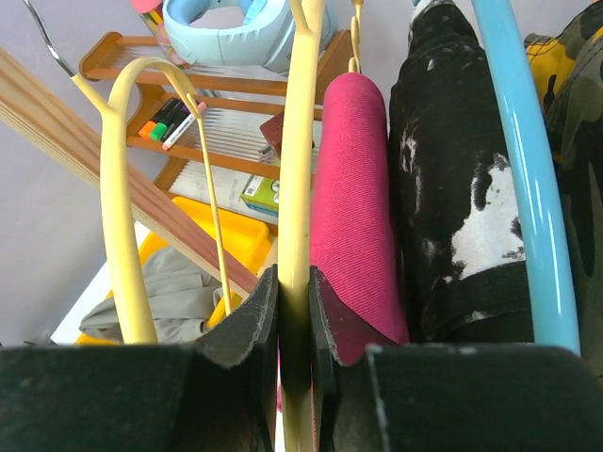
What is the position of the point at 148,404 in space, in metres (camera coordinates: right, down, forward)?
(-0.013, 0.015, 0.031)

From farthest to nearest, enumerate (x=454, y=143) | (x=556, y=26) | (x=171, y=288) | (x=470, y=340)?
(x=171, y=288), (x=556, y=26), (x=454, y=143), (x=470, y=340)

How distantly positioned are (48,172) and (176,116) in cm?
27.7

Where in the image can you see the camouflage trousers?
(575, 94)

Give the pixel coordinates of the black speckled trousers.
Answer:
(452,189)

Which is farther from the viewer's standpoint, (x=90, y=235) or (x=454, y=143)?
(x=90, y=235)

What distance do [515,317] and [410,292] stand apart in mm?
58

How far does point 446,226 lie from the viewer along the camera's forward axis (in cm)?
18.7

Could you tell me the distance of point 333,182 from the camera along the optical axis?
215 millimetres

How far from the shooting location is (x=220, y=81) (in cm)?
50.3

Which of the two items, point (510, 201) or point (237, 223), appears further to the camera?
point (237, 223)

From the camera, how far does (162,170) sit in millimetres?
854

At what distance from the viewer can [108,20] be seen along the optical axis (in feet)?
2.401

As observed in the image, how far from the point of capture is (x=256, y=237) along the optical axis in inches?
25.46

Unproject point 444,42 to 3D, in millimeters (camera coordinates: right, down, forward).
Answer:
(88, -112, 222)

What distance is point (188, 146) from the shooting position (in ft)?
2.272

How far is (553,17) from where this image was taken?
44.4cm

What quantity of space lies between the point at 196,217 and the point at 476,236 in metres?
0.682

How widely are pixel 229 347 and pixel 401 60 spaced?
25.82 inches

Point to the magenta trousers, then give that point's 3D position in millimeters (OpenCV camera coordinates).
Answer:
(352, 207), at (29, -11, 203)

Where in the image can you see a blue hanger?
(523, 189)

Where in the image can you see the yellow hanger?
(300, 141)
